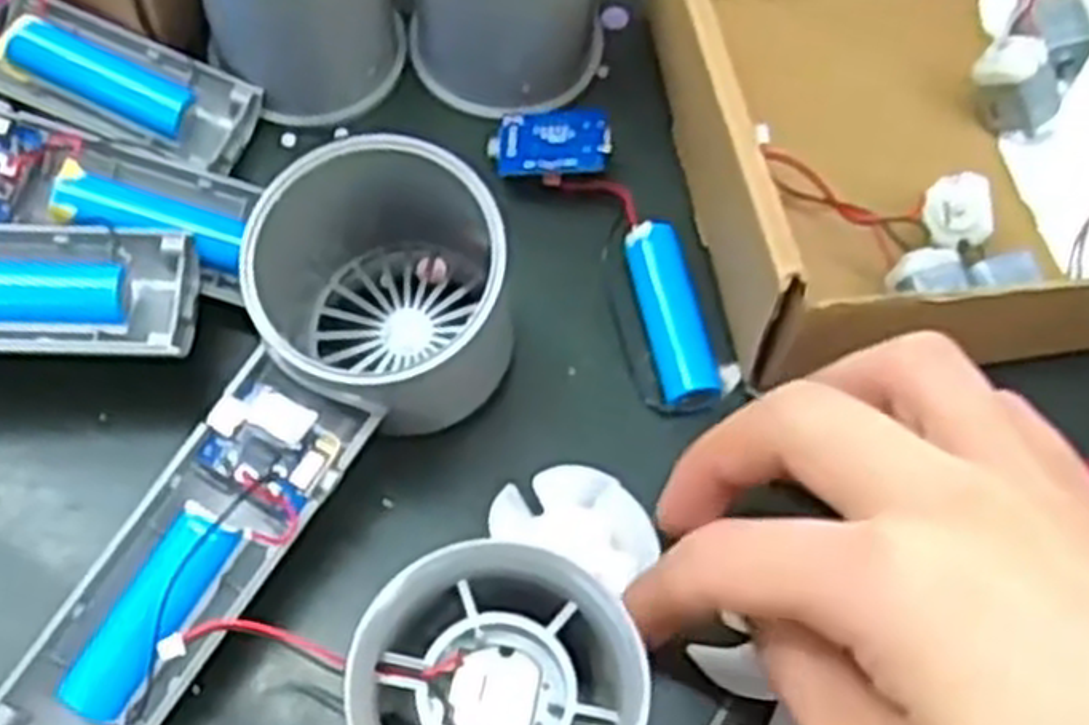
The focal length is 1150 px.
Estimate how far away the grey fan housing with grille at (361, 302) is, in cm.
27.9
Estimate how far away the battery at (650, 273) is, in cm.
31.0
